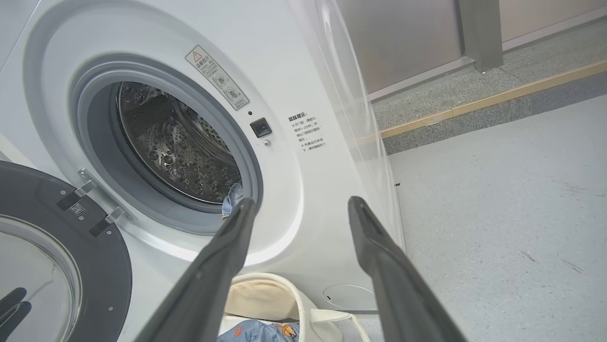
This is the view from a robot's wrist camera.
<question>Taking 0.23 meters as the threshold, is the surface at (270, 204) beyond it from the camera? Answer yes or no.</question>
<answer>Yes.</answer>
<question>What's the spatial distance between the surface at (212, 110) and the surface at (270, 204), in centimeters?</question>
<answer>Straight line: 17.2 centimeters.</answer>
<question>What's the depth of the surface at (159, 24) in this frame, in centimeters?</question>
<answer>The camera is 24.9 centimeters from the surface at (159, 24).</answer>
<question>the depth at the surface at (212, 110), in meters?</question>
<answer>Its depth is about 0.300 meters.</answer>
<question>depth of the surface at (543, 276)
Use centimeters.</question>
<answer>Depth: 42.9 centimeters.</answer>
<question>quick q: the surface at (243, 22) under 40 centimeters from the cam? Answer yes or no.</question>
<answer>Yes.</answer>
